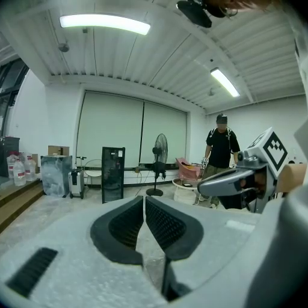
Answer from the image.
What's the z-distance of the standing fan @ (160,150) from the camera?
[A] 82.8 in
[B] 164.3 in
[A]
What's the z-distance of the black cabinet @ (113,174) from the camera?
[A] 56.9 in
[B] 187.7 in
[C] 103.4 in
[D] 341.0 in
[A]
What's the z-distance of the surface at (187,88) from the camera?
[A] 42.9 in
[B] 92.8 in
[B]
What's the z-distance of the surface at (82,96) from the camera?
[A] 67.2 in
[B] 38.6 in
[A]
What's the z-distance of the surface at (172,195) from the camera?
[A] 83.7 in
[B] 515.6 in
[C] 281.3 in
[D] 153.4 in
[A]
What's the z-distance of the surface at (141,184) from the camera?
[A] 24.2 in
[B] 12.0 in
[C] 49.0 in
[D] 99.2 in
[D]
